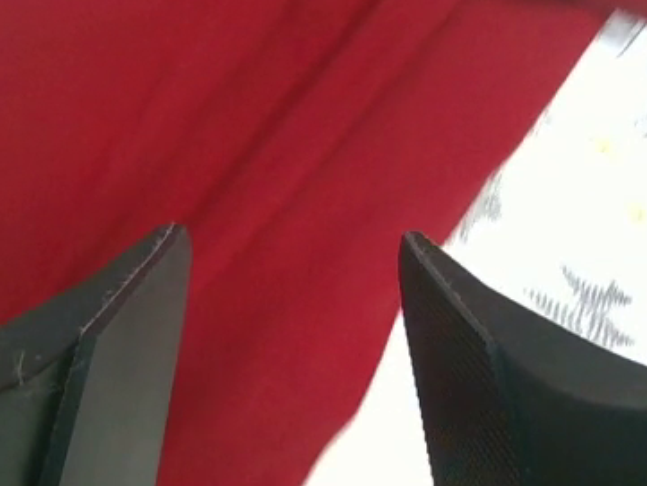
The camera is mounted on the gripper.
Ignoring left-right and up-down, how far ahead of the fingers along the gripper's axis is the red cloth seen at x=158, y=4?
Roughly 124 millimetres.
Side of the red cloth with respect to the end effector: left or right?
Left.
